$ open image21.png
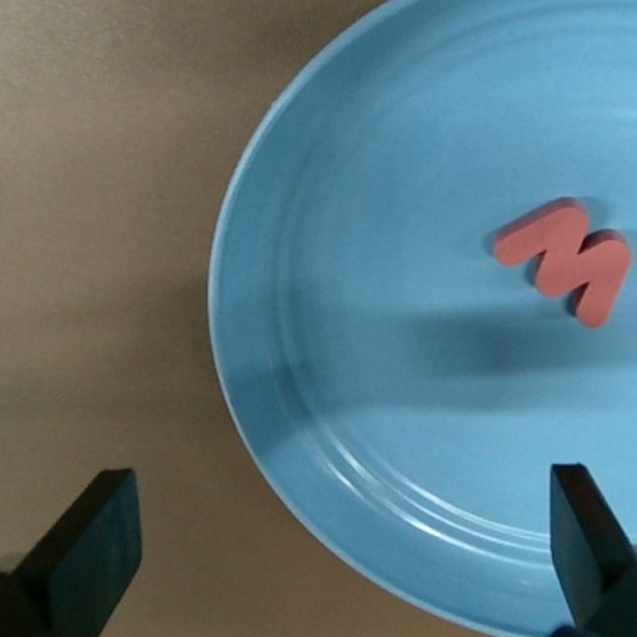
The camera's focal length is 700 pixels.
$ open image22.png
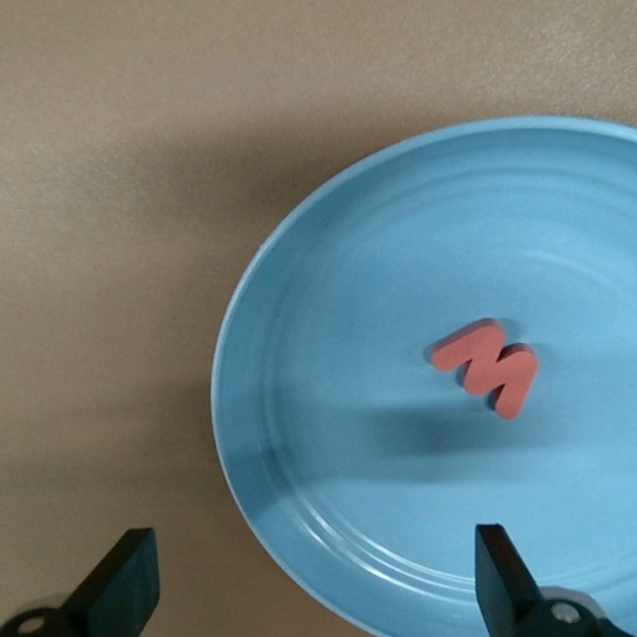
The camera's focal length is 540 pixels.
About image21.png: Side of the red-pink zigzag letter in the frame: right.
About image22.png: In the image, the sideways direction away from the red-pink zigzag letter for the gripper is left.
